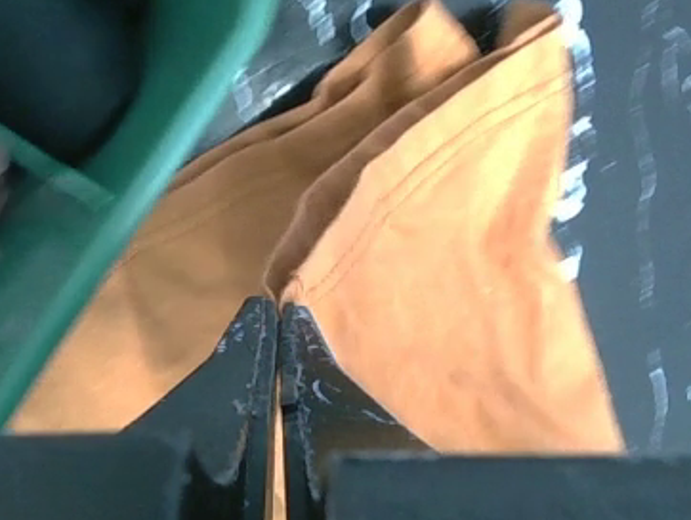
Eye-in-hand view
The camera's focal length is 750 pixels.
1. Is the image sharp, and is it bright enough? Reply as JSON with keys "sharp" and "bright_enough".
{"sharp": false, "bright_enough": true}
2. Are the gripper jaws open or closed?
Closed, or nearly so
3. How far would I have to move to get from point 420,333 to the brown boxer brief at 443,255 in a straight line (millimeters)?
Around 28 millimetres
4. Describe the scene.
A dark, scuffed gripper is at the edge of an orange-brown piece of fabric with stitched seams. The fabric lies on a dark surface with whitish scuff marks. Part of a green container is visible at the left.
